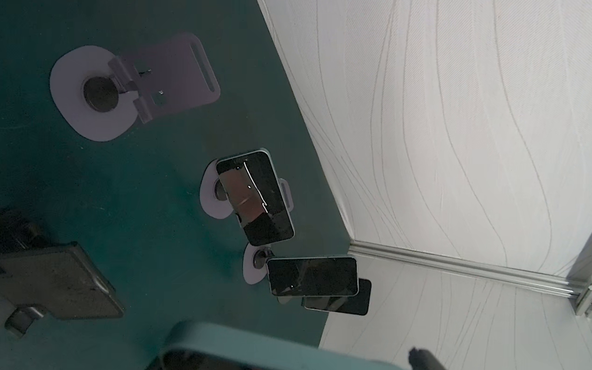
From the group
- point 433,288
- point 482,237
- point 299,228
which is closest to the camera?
point 299,228

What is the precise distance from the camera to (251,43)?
524 millimetres

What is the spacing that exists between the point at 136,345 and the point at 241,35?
0.436 m

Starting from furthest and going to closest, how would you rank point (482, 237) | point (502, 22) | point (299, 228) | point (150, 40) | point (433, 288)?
point (433, 288), point (482, 237), point (299, 228), point (502, 22), point (150, 40)

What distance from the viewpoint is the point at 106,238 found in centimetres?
33.5

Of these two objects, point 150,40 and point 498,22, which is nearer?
point 150,40

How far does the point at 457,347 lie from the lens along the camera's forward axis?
78.6cm

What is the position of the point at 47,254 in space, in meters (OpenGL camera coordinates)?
(-0.158, -0.042, -0.194)

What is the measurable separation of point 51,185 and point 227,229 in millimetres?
253

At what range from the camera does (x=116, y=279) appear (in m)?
0.347

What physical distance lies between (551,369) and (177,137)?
2.920 feet

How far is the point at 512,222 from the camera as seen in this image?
0.697 metres

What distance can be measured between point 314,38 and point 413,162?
12.36 inches

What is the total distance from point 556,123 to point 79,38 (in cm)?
64.3

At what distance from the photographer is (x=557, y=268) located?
2.475 feet

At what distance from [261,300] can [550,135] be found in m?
0.554

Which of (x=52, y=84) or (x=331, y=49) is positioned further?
(x=331, y=49)

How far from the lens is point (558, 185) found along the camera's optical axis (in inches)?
22.92

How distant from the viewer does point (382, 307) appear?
2.988ft

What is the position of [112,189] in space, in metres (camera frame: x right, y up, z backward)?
(-0.200, -0.005, -0.337)

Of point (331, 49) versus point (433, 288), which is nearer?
point (331, 49)

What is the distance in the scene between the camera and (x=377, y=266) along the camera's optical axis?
3.260ft

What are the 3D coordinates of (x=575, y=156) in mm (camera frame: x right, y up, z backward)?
(454, 42, -529)
